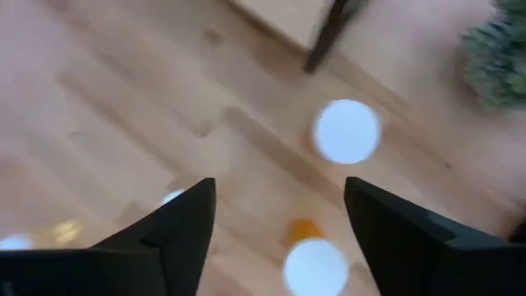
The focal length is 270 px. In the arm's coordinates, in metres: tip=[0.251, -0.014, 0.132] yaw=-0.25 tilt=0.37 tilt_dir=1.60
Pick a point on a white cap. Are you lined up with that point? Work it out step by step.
White cap: pixel (316, 266)
Where the gripper would land: (289, 164)
Error right in the picture: about 0.020 m
Error up in the picture: about -0.066 m
Picture right, in the arm's axes = (cos(yaw), sin(yaw)) = (cos(-0.25), sin(-0.25)) = (0.969, -0.247)
Picture up, in the arm's axes = (-sin(yaw), cos(yaw)) = (0.247, 0.969)
Move = error right * picture right + error up * picture up = 0.020 * (0.969, -0.247) + (-0.066) * (0.247, 0.969) = (0.003, -0.069) m
Goal = tip + move = (0.251, -0.014) + (0.003, -0.069) = (0.254, -0.083) m
Distance to move = sqrt(0.003^2 + (-0.069)^2) = 0.069 m
Lined up (within 0.02 m)? 0.069 >= 0.02, so no
